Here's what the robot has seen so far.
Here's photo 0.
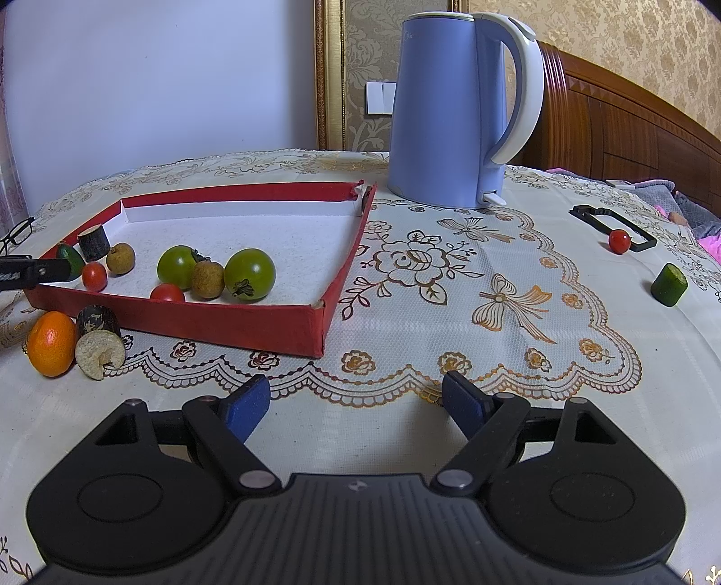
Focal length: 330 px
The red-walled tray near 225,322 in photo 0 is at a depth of 17.0 centimeters.
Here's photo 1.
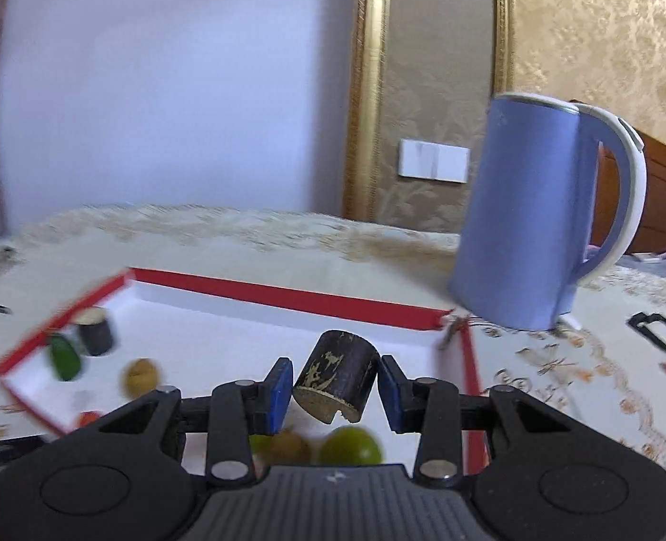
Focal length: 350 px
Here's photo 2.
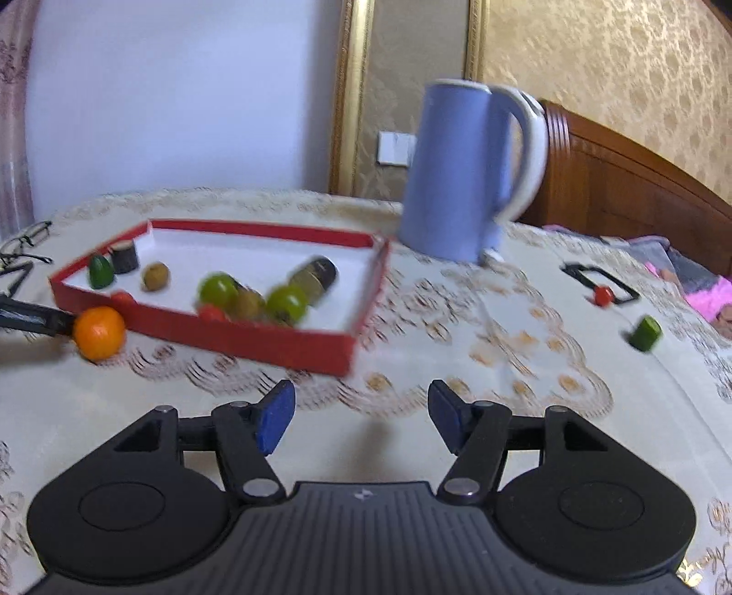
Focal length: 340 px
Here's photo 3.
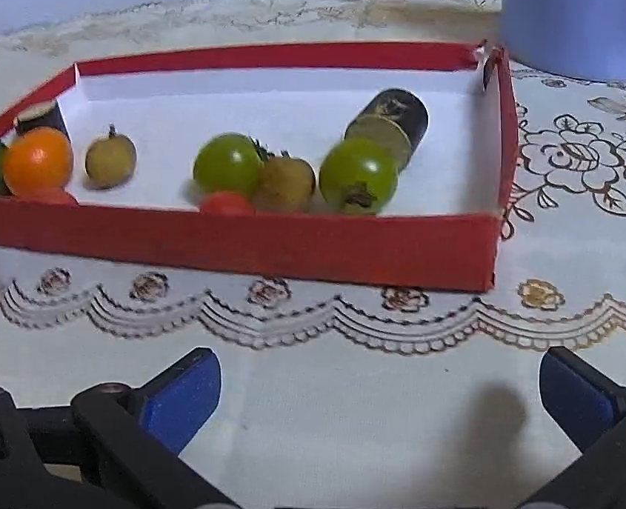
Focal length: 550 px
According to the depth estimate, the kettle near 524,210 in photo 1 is 29.2 centimeters from the camera.
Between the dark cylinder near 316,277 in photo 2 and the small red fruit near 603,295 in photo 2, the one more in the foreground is the dark cylinder.
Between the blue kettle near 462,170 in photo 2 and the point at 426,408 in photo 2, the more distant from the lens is the blue kettle near 462,170 in photo 2.
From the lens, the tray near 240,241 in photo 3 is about 20.9 centimeters away.
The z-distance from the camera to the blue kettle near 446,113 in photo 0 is 30.4 centimeters.
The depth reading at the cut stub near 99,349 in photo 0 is 15.2 centimeters.
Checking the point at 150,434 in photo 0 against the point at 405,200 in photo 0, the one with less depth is the point at 150,434 in photo 0.
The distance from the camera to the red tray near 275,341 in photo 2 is 21.1 centimeters.
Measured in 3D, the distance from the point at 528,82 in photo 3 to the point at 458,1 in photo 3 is 26.2 centimeters.
